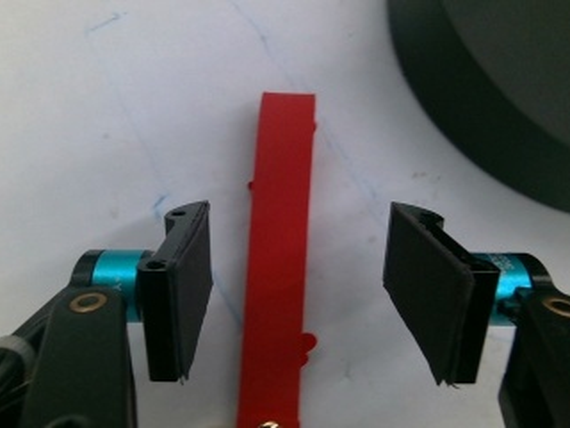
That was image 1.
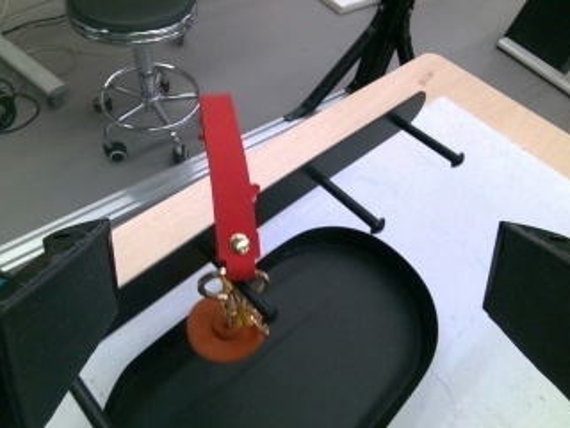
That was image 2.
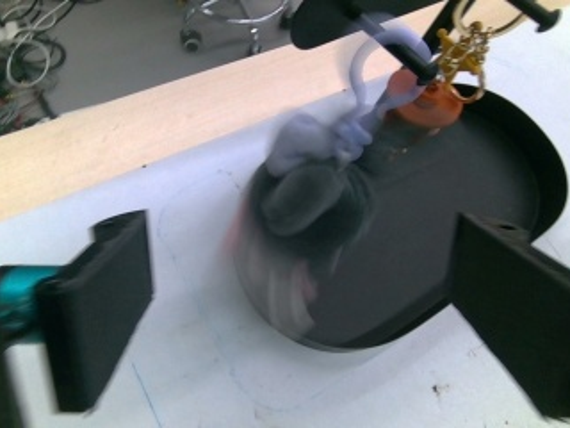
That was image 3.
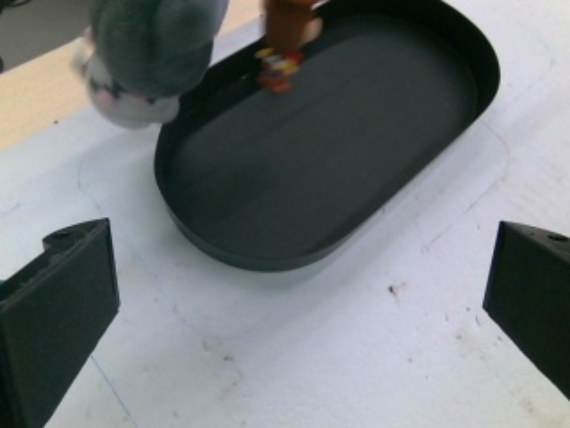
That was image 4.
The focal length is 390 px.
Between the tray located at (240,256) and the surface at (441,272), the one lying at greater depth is the surface at (441,272).
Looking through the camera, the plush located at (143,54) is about sixteen centimetres away.
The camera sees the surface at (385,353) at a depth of twenty-four centimetres.
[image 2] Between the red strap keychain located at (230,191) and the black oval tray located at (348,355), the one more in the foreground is the red strap keychain.
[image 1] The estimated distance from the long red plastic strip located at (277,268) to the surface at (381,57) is eight centimetres.
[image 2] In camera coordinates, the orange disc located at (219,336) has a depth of nineteen centimetres.
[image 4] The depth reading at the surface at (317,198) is twenty-eight centimetres.
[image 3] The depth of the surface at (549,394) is seven centimetres.
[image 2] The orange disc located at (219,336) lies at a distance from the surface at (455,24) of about two hundred thirty-three centimetres.
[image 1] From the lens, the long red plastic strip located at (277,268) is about eleven centimetres away.
